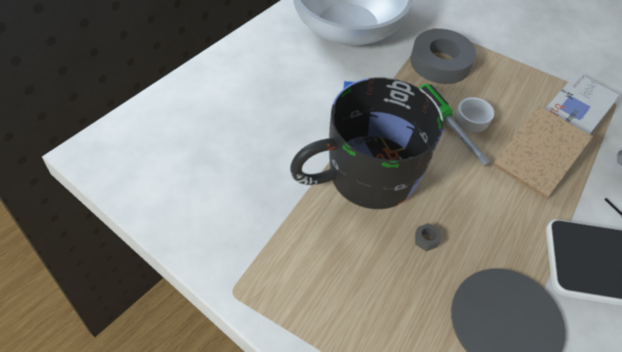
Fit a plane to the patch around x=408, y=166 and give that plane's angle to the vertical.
1 deg

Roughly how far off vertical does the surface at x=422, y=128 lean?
4 deg

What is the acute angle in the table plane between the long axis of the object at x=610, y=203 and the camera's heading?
35 deg

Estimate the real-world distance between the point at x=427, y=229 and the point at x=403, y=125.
10.0cm

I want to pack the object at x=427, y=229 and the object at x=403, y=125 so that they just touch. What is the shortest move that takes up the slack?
2.9cm

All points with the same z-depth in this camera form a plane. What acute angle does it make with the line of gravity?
53 deg

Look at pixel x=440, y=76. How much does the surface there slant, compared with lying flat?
90 deg

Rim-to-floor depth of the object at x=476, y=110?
1.2cm

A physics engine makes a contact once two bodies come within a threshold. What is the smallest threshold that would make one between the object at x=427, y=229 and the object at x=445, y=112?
8.6cm

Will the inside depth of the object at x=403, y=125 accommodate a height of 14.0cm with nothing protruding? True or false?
False

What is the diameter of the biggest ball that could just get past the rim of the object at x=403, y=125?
8.8cm

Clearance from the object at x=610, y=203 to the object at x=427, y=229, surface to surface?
16.2cm

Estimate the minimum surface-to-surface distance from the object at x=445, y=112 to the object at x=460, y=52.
2.0cm

